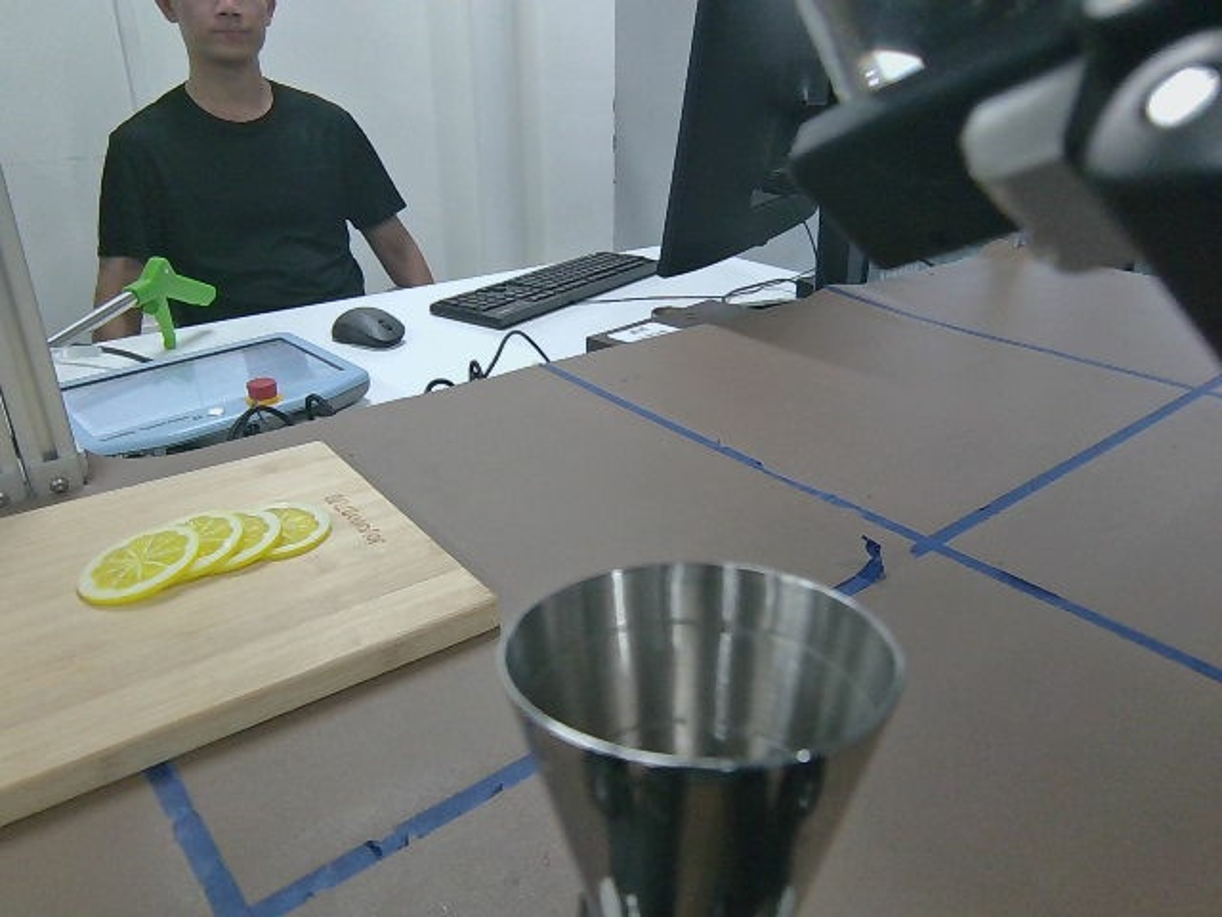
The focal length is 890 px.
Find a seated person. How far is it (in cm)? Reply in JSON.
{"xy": [239, 172], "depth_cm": 161.1}
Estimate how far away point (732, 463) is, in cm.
61.7
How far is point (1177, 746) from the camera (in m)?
0.369
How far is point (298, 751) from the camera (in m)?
0.364
